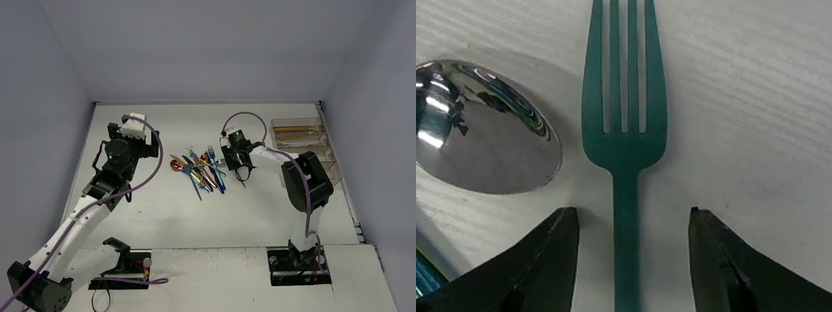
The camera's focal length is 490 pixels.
- depth to point (x=441, y=220): 5.9 inches
- depth to point (x=428, y=4): 5.2 inches
- depth to the silver spoon at (x=479, y=146): 5.2 inches
- depth to point (x=684, y=303): 6.3 inches
